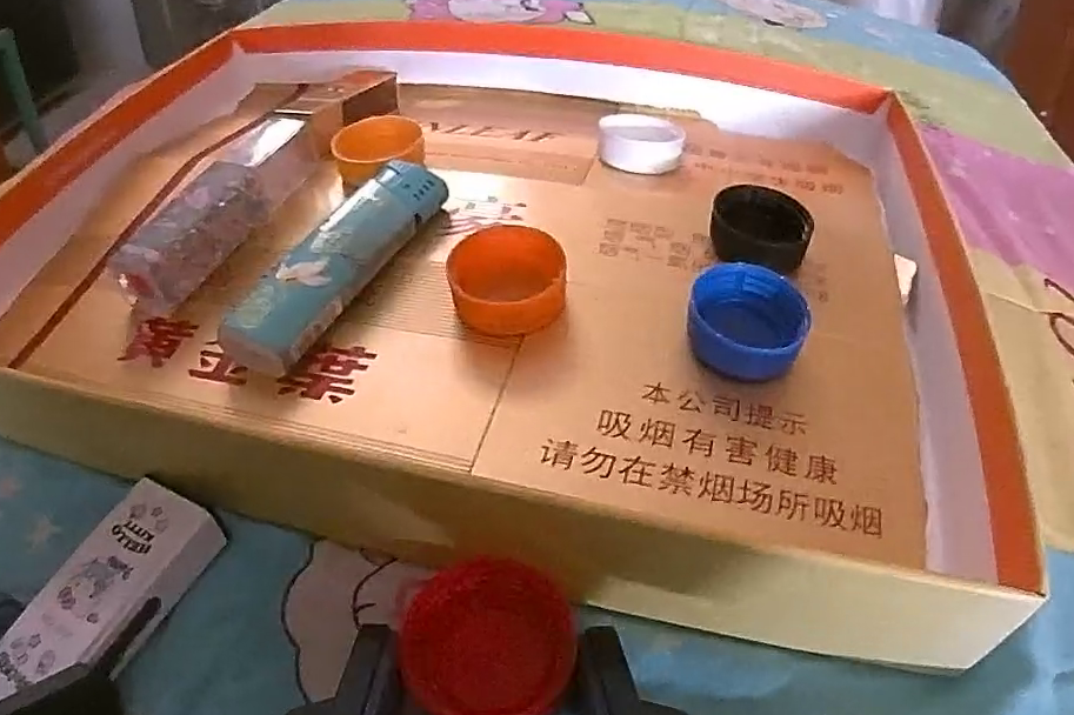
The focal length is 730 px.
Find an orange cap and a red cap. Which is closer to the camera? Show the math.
Orange cap: pixel (504, 271), depth ~ 18.7 cm
Red cap: pixel (491, 627), depth ~ 12.7 cm
Compare the depths: 12.7 < 18.7
Closer: red cap
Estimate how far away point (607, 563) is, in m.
0.121
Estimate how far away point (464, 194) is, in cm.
21.9
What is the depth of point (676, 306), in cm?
18.5
